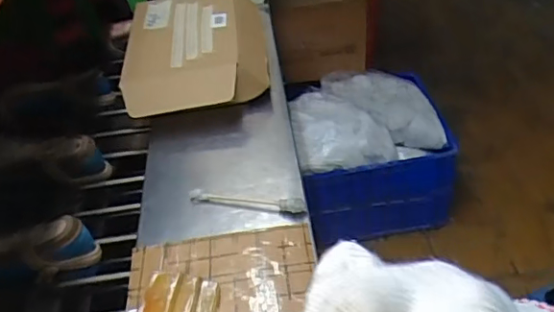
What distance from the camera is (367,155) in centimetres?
152.3

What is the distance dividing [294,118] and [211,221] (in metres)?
0.756

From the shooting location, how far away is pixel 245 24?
1.062 meters

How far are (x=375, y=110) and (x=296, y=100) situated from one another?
0.783ft

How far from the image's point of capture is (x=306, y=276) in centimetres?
67.8

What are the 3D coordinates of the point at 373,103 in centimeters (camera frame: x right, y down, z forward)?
(28.9, -15.8, 162.0)

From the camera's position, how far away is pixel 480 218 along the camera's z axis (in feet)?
5.502

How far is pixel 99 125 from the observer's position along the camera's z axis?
3.451 feet

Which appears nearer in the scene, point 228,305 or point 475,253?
point 228,305

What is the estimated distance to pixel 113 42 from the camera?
1.161 metres

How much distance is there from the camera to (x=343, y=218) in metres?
1.592

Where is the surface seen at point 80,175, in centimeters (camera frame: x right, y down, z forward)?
(-32.5, 3.1, 90.9)

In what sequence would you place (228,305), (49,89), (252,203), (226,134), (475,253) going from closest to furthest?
(228,305)
(252,203)
(226,134)
(49,89)
(475,253)

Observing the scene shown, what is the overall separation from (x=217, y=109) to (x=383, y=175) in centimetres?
73.4

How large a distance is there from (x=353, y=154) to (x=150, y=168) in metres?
0.741

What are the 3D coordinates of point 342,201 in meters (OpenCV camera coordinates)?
(0.186, 0.128, 1.557)

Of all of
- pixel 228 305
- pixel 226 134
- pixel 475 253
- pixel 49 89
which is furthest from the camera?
pixel 475 253

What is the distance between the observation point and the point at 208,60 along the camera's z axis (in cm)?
93.1

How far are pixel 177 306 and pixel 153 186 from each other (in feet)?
0.894

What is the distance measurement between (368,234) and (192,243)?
3.231 ft

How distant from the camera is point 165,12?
1093mm

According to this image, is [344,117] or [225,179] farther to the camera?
[344,117]

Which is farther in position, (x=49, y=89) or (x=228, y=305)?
(x=49, y=89)
